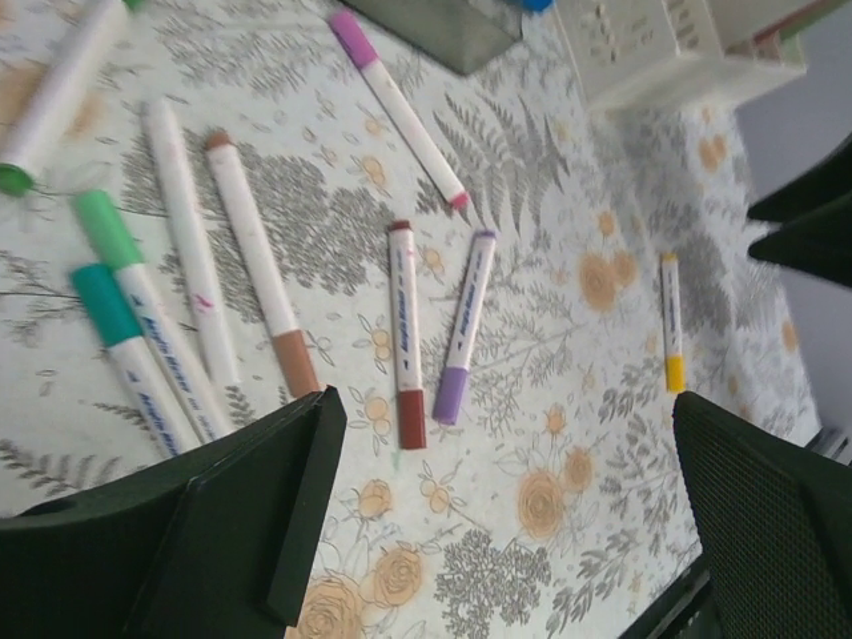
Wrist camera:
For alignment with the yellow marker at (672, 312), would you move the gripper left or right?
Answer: My answer: right.
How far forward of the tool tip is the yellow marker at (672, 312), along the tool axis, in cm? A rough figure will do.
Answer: Something like 24 centimetres.
